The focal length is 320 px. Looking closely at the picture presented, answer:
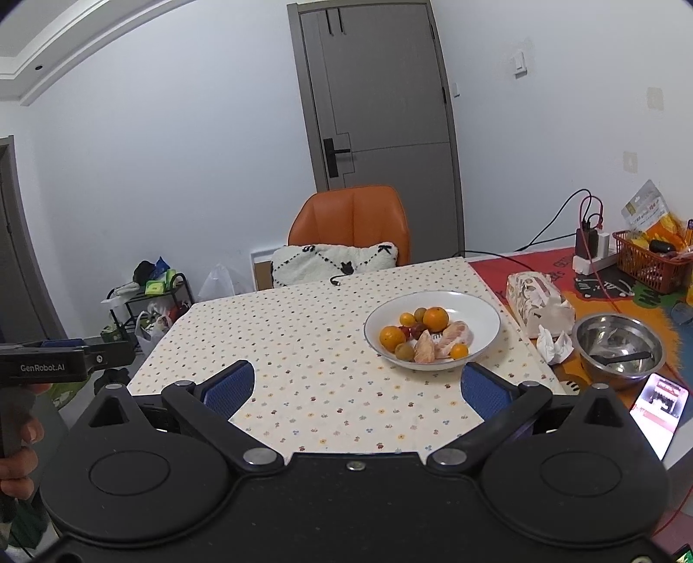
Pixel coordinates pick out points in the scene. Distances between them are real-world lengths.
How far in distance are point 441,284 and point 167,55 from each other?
7.079 ft

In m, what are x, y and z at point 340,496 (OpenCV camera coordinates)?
(-0.003, 0.036, 0.047)

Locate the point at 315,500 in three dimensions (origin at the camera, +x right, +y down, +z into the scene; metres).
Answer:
(-0.007, 0.036, 0.045)

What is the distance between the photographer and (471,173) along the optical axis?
1.676 metres

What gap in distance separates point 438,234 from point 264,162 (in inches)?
45.90

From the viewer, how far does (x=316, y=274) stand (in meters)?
1.104

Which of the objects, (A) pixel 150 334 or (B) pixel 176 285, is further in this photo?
(B) pixel 176 285

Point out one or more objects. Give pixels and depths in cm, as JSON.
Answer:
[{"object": "plate", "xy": [481, 310], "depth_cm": 48.4}, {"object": "fruit", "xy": [422, 336], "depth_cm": 44.2}]

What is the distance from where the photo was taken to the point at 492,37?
98.5 cm

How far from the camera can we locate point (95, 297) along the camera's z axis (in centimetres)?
196.3

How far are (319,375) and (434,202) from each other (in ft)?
5.557

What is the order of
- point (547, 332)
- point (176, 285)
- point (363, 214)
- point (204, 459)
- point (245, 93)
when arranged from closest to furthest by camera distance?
1. point (204, 459)
2. point (547, 332)
3. point (363, 214)
4. point (245, 93)
5. point (176, 285)

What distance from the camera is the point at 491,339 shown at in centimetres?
40.4

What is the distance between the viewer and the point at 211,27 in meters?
1.373

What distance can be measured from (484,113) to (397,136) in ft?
1.894

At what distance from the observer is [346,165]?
1803 mm

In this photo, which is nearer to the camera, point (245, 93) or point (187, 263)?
point (245, 93)

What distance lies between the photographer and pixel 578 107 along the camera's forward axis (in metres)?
0.696
